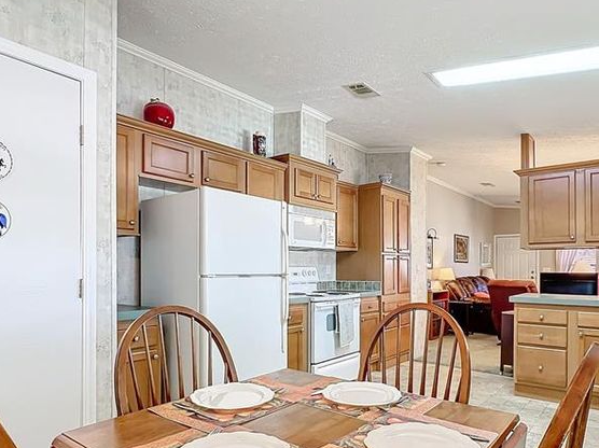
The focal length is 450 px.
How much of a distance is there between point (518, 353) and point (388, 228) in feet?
6.71

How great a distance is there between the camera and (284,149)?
4.62 meters

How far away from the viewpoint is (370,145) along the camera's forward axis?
19.6ft

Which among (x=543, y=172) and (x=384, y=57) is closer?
(x=384, y=57)

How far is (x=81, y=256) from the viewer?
2183mm

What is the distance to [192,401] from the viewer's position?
140cm

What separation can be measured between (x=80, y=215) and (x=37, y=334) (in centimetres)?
57

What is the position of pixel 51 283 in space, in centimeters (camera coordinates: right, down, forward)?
(-110, 28, 207)

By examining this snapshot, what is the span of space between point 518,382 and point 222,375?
2.82 meters

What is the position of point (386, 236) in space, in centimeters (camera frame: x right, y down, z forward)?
(105, 17, 532)

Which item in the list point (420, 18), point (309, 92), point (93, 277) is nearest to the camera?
point (93, 277)

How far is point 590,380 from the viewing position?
75 cm

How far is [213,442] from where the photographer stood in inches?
41.5

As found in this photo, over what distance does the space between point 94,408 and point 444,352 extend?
4.53 meters

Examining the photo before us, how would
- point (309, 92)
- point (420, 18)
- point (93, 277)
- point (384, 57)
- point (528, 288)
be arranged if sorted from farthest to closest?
1. point (528, 288)
2. point (309, 92)
3. point (384, 57)
4. point (420, 18)
5. point (93, 277)

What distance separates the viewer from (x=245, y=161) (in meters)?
3.82

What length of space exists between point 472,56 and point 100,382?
318 cm

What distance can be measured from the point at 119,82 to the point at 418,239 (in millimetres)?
4110

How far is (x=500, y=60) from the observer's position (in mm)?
3376

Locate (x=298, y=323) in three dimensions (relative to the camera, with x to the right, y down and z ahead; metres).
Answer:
(0.01, 0.89, 3.90)

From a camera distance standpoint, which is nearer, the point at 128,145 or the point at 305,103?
the point at 128,145

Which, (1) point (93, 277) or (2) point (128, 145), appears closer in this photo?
(1) point (93, 277)

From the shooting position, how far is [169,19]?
3.01 metres
